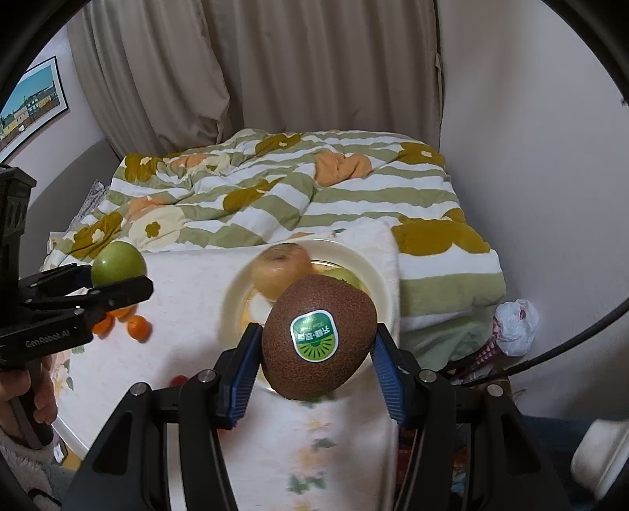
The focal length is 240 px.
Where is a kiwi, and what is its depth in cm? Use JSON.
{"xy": [318, 341], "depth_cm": 9.2}
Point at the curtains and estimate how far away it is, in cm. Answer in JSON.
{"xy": [275, 75], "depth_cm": 97.6}
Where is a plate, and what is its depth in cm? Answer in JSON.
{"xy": [374, 274], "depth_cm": 27.7}
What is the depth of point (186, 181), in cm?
89.4
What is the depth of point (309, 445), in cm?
19.3
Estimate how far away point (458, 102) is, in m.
0.712
